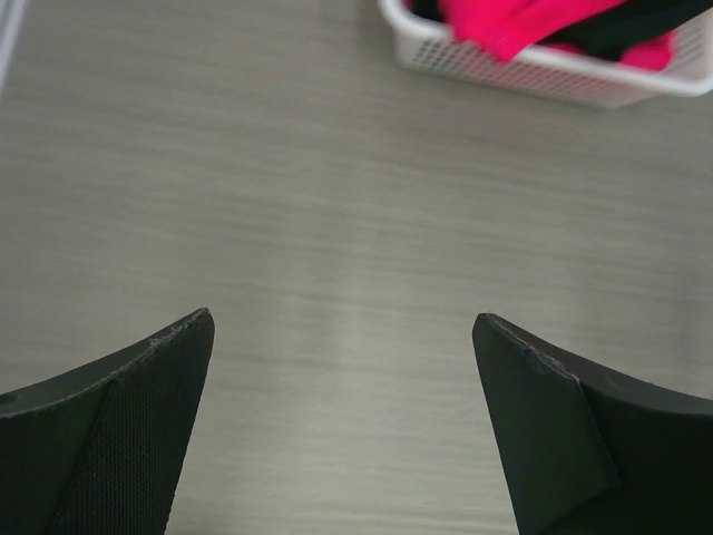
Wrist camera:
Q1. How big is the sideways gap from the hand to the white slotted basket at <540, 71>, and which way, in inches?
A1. 7.5 inches right

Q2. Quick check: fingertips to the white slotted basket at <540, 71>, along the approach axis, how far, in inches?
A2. 13.8 inches

